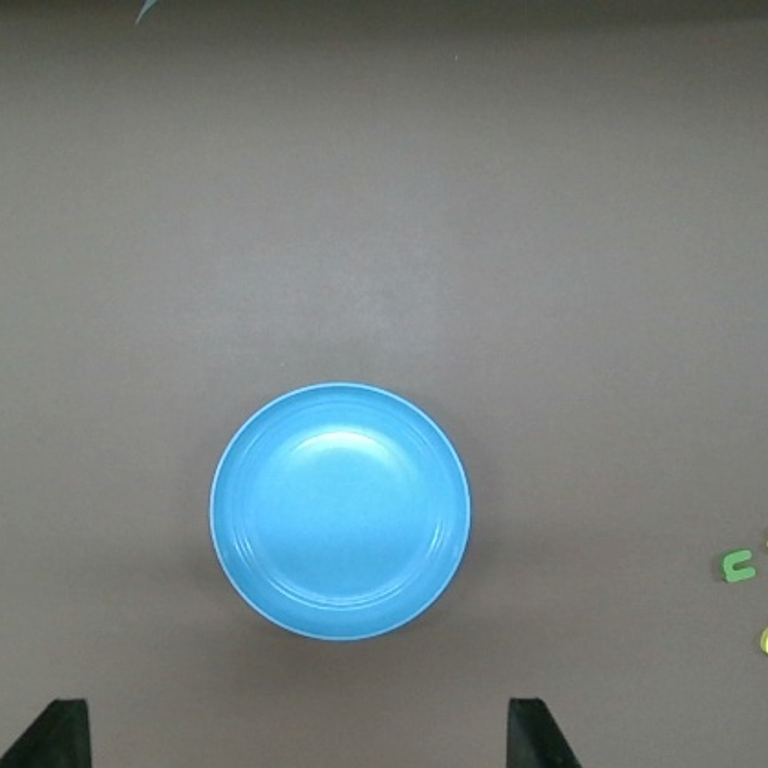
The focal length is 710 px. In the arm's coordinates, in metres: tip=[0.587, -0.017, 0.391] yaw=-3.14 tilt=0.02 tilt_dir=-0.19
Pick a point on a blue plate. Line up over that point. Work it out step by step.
Blue plate: at (337, 494)
Going straight down, the gripper lands at: (341, 484)
Offset right in the image ≈ -0.003 m
Offset up in the image ≈ -0.008 m
Image right, in the arm's axes = (cos(yaw), sin(yaw)) = (cos(-3.14), sin(-3.14)) = (-1.000, -0.002)
Image up, in the arm's axes = (-sin(yaw), cos(yaw)) = (0.002, -1.000)
Move = offset right × image right + offset up × image up = -0.003 × (-1.000, -0.002) + (-0.008) × (0.002, -1.000) = (0.003, 0.008) m
New position = tip + move = (0.587, -0.017) + (0.003, 0.008) = (0.590, -0.009) m
Distance to move = √(0.003² + 0.008²) = 0.009 m
Lined up before the move (within 0.02 m)? 0.009 < 0.02, so yes
